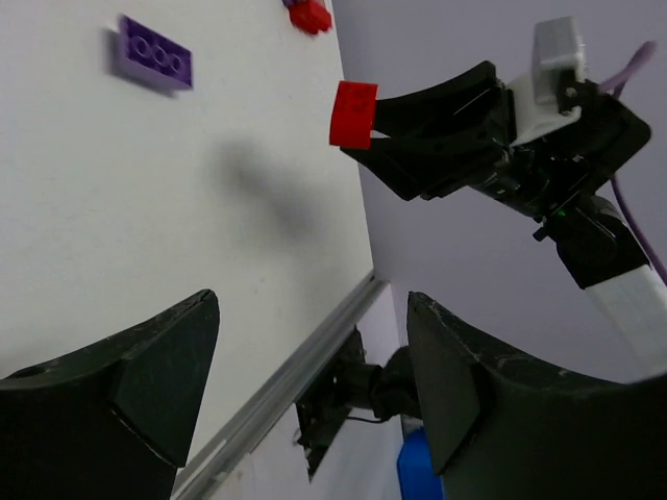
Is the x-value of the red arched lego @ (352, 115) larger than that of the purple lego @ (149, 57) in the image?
Yes
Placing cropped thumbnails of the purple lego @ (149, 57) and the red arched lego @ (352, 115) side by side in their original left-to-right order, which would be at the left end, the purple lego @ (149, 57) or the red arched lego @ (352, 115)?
The purple lego
